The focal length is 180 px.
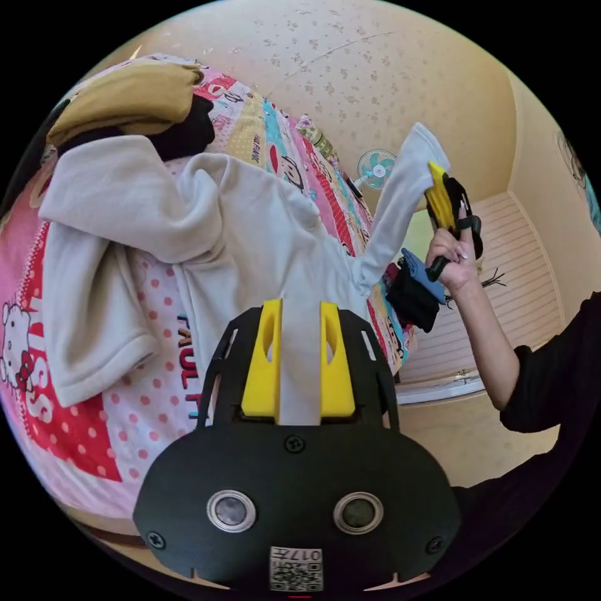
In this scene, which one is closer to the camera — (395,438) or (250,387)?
(395,438)

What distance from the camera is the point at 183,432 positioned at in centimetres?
11.7

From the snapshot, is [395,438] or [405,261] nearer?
[395,438]

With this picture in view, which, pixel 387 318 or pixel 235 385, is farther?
pixel 387 318

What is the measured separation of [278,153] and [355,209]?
31.50 inches

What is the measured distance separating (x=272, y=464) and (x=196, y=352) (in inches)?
6.07

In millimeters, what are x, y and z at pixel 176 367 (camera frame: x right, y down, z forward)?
(-122, 60, 140)

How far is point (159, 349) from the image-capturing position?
132 mm

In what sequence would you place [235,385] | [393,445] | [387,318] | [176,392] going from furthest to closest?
1. [387,318]
2. [176,392]
3. [235,385]
4. [393,445]

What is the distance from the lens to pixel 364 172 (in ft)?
3.99

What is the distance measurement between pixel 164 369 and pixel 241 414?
0.419ft

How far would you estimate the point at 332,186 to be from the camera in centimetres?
86.7

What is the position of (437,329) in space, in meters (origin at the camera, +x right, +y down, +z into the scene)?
(1.966, 0.334, 2.097)

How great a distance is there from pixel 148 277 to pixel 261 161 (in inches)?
16.85

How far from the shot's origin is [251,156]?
0.34 meters

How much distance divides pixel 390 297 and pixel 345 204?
61.9 cm

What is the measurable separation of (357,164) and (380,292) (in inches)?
54.39

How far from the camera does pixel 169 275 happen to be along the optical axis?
0.16 meters

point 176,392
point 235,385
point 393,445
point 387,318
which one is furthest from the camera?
point 387,318

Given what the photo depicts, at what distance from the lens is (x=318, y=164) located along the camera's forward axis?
0.86m

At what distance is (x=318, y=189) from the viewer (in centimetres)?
66.4

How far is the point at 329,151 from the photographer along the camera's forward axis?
3.427ft

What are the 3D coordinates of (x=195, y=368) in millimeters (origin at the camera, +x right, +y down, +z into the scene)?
(-108, 63, 153)
